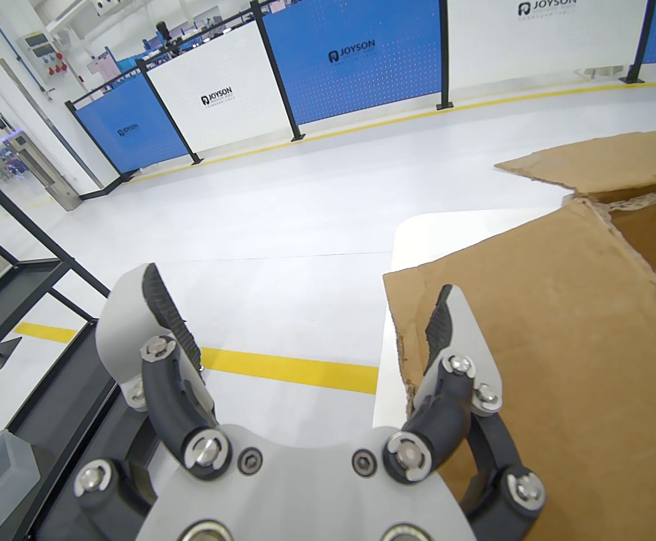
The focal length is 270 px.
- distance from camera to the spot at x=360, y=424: 0.86 metres
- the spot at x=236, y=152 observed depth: 3.03 metres
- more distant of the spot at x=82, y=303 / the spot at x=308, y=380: the spot at x=82, y=303
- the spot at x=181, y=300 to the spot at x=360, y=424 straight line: 1.15 metres
